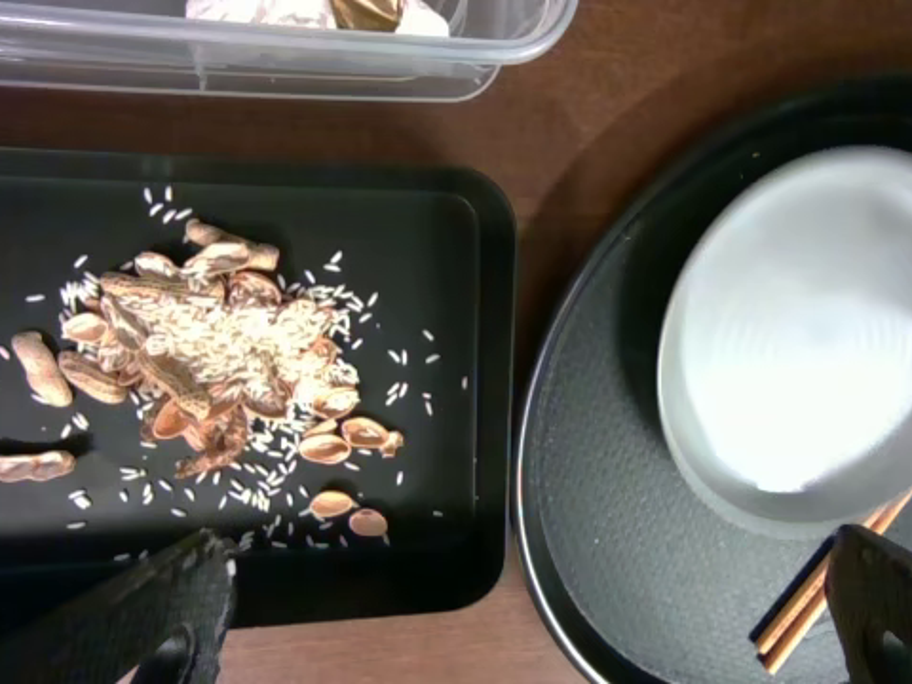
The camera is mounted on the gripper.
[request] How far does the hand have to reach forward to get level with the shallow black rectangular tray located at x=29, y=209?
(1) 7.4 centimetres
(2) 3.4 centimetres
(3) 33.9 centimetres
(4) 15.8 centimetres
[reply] 4
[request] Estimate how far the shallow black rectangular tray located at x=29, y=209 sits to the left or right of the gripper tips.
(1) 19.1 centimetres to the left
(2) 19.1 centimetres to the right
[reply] 1
